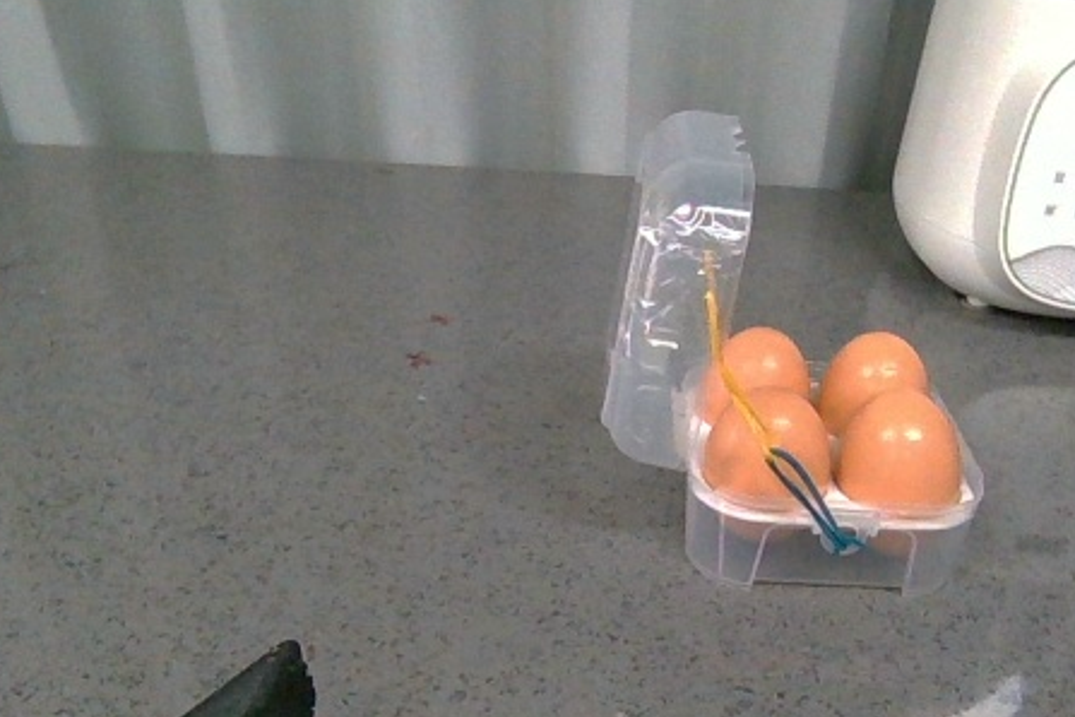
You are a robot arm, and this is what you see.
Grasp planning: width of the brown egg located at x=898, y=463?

3.7 centimeters

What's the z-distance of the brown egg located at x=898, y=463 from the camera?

31.2 centimeters

